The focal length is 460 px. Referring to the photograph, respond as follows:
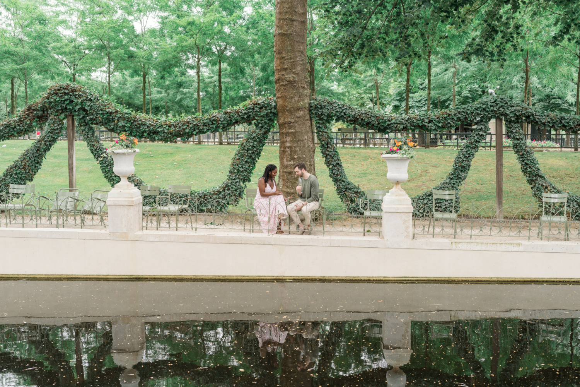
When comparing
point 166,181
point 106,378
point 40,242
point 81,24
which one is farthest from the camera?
point 81,24

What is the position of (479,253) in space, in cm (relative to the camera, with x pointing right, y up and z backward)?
(356, -113, -875)

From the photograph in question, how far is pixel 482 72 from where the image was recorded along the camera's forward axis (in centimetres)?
2398

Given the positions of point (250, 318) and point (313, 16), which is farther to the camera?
point (313, 16)

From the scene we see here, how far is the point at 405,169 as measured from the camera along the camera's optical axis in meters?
8.95

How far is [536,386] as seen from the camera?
504cm

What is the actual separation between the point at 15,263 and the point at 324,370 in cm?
701

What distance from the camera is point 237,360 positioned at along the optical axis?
561 cm

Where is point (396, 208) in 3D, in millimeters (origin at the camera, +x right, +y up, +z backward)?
(2011, -275, -8805)

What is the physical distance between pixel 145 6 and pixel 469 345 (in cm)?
2917

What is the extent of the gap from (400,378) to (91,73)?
33462mm

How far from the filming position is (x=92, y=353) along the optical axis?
5.81 m

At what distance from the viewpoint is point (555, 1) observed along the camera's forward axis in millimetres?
11703

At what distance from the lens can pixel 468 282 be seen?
8.80 m

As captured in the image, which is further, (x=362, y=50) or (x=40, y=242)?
(x=362, y=50)

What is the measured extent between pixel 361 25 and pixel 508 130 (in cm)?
507

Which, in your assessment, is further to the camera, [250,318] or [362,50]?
[362,50]

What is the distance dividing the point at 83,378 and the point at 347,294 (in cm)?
446

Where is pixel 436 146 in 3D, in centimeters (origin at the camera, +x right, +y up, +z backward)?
(805, 256, -2556)

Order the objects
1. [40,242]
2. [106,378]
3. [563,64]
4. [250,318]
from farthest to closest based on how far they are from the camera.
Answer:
[563,64] → [40,242] → [250,318] → [106,378]

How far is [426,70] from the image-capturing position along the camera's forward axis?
28.2m

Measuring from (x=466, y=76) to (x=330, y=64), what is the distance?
58.7ft

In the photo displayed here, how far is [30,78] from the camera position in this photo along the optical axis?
31859 mm
